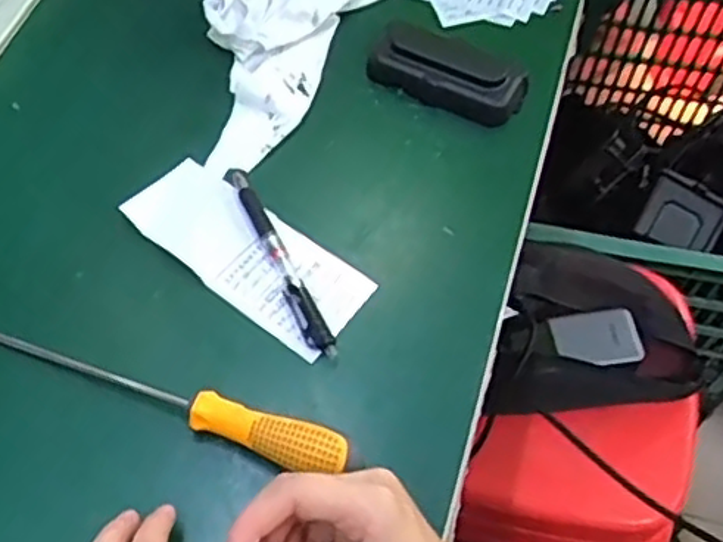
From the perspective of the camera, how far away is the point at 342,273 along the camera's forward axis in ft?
1.67

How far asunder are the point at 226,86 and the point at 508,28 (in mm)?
213

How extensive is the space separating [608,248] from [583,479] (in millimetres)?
256

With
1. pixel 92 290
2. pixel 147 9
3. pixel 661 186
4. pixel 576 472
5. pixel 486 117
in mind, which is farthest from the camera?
pixel 661 186

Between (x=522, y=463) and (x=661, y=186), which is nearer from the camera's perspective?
(x=522, y=463)

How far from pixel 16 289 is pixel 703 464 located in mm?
941

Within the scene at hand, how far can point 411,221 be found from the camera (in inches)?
21.06

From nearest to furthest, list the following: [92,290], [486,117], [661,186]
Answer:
[92,290] → [486,117] → [661,186]

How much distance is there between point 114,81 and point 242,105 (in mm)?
100

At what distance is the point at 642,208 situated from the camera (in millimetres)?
926

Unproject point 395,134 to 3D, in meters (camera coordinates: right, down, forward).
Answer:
(0.022, -0.092, 0.557)

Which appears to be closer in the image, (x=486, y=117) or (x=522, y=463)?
(x=486, y=117)

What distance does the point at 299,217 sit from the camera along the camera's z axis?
532mm

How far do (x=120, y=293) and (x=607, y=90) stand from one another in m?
0.90

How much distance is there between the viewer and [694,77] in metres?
1.18

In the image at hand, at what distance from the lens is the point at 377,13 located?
60.4 centimetres

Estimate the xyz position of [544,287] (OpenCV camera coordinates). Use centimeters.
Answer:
(15.7, 1.5, 72.8)

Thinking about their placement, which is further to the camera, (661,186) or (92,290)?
(661,186)

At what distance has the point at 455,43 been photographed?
571 millimetres

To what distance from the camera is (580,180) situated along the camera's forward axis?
939 mm

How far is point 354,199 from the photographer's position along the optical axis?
0.54 meters

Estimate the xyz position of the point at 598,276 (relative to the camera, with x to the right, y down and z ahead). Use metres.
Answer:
(0.215, 0.005, 0.771)

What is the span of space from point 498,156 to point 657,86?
78.0 cm
